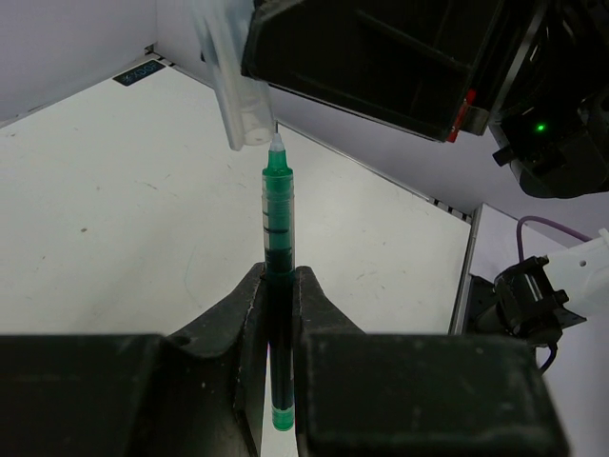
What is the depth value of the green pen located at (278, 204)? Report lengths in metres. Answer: 0.111 metres
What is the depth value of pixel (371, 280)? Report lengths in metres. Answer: 0.539 metres
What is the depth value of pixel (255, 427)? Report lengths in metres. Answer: 0.083 metres
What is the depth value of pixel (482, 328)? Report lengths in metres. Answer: 0.494 metres
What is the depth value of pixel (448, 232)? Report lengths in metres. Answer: 0.646 metres
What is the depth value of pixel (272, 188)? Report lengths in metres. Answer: 0.109 metres
